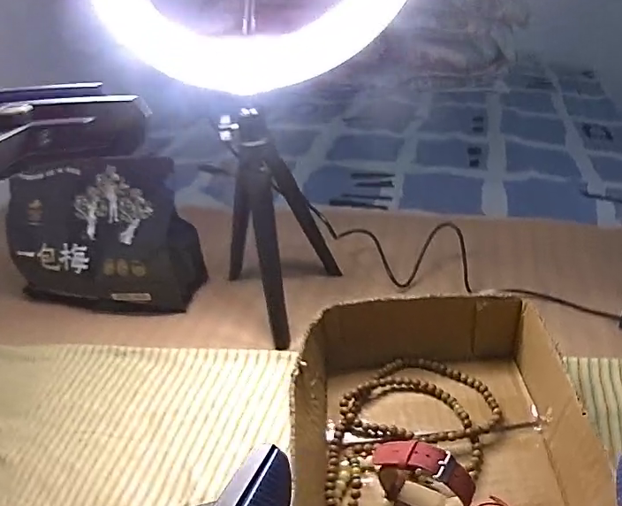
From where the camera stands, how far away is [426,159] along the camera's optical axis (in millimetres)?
830

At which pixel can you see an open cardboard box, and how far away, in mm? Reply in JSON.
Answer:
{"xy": [413, 308], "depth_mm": 405}

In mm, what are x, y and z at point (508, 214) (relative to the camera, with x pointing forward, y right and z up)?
(648, 245, 51)

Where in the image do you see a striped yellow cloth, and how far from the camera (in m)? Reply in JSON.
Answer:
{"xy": [68, 471], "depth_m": 0.375}

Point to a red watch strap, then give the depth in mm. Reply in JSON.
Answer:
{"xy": [417, 456], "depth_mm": 287}

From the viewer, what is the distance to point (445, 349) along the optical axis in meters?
0.419

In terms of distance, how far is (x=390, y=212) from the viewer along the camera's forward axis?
0.672 meters

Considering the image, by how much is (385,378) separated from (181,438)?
0.168 m

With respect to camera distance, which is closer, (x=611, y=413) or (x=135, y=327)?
(x=611, y=413)

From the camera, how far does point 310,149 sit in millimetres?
888

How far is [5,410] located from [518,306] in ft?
1.520

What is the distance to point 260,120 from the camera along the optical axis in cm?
44.1

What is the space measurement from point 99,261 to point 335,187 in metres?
0.357

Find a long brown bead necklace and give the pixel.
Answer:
(430, 379)

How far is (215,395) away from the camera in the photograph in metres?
0.427

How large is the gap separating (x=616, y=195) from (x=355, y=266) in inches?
16.12

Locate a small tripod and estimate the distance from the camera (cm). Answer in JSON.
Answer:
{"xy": [262, 241], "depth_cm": 46.9}

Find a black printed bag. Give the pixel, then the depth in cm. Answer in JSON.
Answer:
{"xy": [103, 241], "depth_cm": 52.7}

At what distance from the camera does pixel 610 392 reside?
14.34 inches

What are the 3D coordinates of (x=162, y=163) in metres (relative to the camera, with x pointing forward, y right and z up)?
(0.496, -0.143, 0.084)

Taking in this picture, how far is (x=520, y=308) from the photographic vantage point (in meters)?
0.390

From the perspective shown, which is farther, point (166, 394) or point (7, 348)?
point (7, 348)

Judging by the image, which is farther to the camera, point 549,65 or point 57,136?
point 549,65
